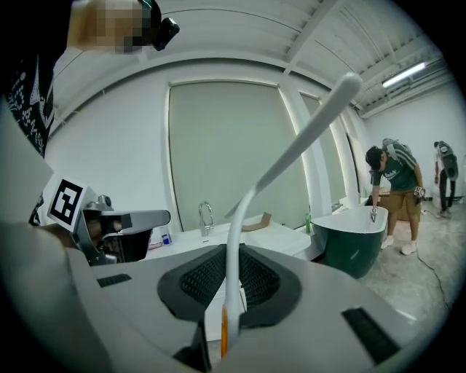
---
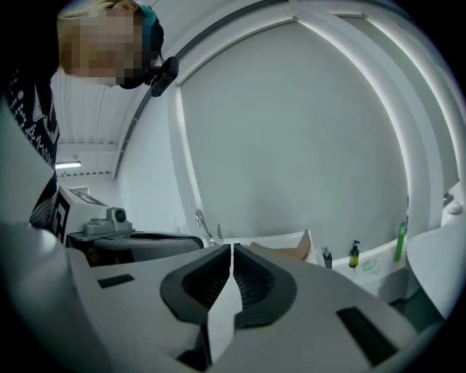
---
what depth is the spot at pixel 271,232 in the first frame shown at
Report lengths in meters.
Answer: About 0.662 m
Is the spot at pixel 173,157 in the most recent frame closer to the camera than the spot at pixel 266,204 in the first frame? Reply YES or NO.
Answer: YES
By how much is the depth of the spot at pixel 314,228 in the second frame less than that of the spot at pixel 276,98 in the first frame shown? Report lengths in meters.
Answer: 0.727 m
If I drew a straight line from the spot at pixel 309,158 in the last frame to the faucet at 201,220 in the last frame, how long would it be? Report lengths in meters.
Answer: About 0.664 m
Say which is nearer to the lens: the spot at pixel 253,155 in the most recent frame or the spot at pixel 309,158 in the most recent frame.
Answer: The spot at pixel 309,158 in the most recent frame
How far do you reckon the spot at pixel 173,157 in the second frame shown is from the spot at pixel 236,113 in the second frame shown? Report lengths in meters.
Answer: About 0.604 m
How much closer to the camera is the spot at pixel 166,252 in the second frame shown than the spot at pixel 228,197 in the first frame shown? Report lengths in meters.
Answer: 0.992 m
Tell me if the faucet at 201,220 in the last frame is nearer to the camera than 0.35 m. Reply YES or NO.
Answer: NO
